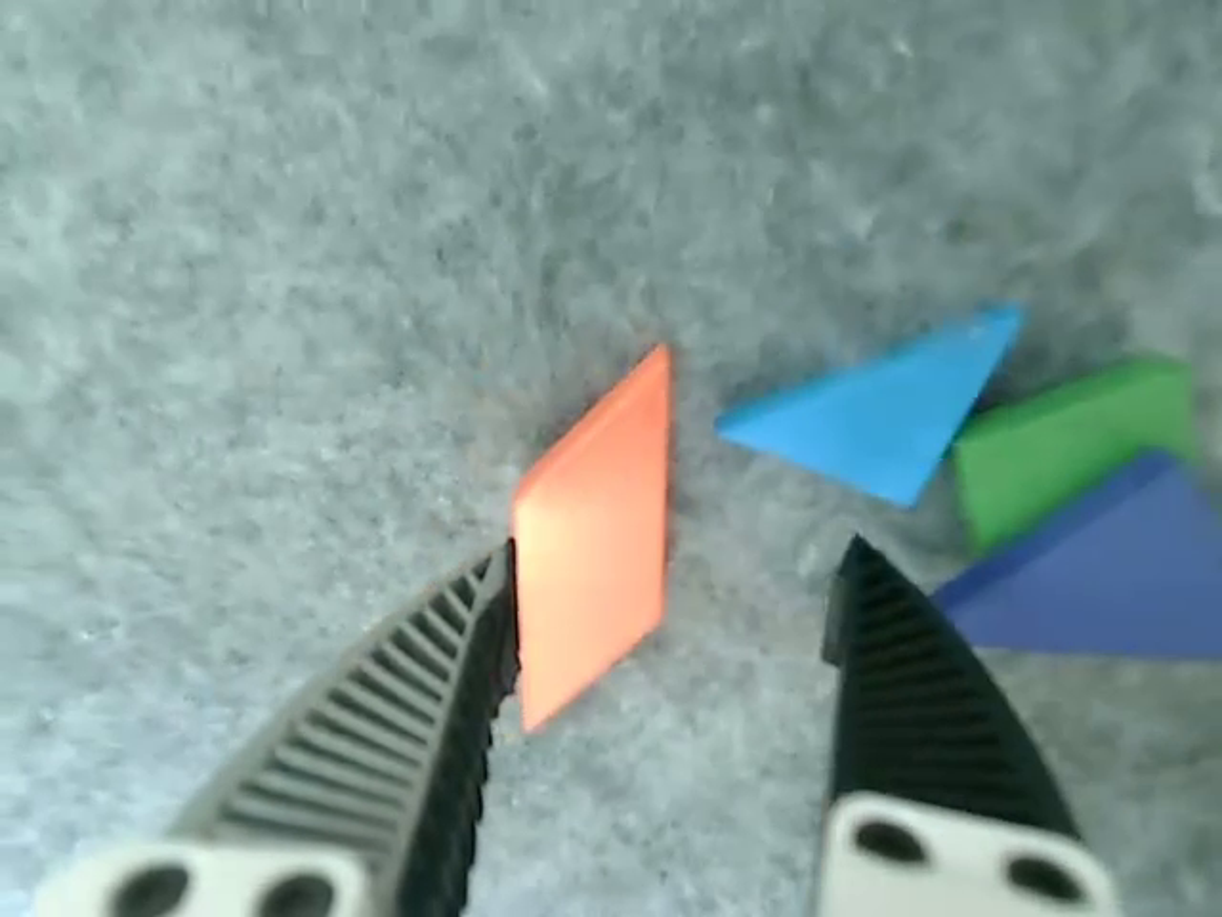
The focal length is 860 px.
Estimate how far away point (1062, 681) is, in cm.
15.7
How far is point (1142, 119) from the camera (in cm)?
12.5
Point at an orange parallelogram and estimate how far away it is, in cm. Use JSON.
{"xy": [594, 537], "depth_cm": 13.6}
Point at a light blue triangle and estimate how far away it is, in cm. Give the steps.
Position in the image: (879, 411)
Opposite edges: (865, 362), (917, 498)
Apparent size = √((917 − 865)² + (498 − 362)²) = 146 px
Actual size ≈ 2.3 cm
Depth = focal length × actual size ÷ apparent size = 860 × 2.3 ÷ 146 = 13.5 cm
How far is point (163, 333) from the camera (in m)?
0.137
